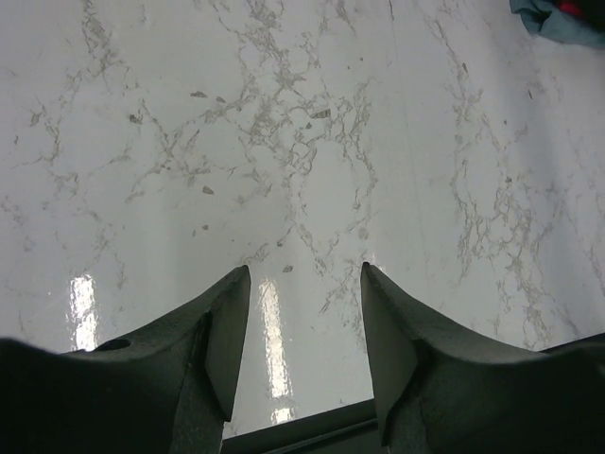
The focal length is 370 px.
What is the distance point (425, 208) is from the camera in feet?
1.424

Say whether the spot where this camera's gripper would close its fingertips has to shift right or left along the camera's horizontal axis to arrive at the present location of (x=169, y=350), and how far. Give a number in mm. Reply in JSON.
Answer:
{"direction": "left", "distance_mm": 24}

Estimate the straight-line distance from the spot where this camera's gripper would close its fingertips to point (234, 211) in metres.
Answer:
0.208

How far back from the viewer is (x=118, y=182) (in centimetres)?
30.8

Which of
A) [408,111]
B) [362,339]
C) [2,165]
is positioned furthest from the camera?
[408,111]

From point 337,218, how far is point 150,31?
248 mm

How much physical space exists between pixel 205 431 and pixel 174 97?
316mm

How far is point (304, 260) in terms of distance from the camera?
365mm

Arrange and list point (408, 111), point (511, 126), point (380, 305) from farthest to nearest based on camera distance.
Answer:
point (511, 126), point (408, 111), point (380, 305)

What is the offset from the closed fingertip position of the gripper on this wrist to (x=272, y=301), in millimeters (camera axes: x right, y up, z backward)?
(-31, -50, -198)

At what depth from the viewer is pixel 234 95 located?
1.178 feet

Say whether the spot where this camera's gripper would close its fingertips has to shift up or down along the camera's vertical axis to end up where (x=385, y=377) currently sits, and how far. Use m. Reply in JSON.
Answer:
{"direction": "down", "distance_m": 0.023}

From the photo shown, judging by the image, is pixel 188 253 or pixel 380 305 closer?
pixel 380 305

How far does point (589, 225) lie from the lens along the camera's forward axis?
0.557 metres

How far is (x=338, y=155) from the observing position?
397 millimetres

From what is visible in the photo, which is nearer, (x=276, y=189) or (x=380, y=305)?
(x=380, y=305)

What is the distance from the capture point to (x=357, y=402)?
1.208 feet

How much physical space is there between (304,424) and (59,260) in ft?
0.835

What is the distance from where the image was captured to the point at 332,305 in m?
0.371

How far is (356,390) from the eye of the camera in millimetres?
369

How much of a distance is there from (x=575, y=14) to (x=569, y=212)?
0.298 m

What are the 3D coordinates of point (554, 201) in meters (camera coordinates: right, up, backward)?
(0.358, 0.038, -0.531)

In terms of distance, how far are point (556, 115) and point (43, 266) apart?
2.223 feet

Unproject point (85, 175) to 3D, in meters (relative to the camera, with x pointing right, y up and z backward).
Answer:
(-0.181, 0.043, -0.299)

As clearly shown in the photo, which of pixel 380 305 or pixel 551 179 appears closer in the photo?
pixel 380 305

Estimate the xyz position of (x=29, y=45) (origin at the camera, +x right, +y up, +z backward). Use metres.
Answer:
(-0.224, 0.147, -0.295)

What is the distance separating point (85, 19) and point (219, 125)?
0.459 ft
